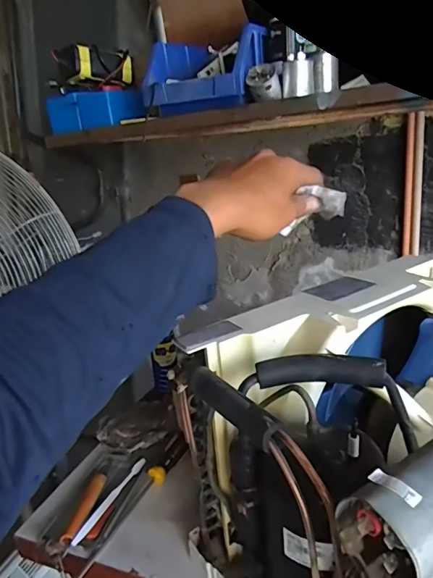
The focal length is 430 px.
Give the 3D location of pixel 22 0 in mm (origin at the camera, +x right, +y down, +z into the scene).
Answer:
(-562, -837, 1253)

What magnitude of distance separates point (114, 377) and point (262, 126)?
0.605 metres

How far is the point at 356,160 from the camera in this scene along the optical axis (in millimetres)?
1192

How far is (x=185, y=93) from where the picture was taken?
0.772 metres

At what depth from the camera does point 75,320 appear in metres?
0.272

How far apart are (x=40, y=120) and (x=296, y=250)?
908 mm

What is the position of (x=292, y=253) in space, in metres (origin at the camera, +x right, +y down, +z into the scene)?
(0.242, -0.111, 1.368)

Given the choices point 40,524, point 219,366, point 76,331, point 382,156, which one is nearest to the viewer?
point 76,331

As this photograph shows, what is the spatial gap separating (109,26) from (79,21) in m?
0.079

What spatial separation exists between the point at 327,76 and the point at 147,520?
2.463ft

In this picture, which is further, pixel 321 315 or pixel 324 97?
pixel 324 97

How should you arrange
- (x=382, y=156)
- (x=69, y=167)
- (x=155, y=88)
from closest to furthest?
(x=155, y=88) → (x=382, y=156) → (x=69, y=167)

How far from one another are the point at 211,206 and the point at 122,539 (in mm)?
472

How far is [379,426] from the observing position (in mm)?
475

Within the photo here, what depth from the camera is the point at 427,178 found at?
1.120 metres

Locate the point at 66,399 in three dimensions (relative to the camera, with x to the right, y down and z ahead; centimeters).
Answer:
(-9.4, 6.9, 27.1)

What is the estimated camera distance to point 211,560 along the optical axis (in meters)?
0.530

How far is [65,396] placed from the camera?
270mm

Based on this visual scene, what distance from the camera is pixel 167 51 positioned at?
828 millimetres

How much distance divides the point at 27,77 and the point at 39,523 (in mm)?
1219

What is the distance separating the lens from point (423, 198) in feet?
3.730

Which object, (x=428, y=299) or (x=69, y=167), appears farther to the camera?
(x=69, y=167)

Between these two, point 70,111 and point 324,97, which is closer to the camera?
point 324,97
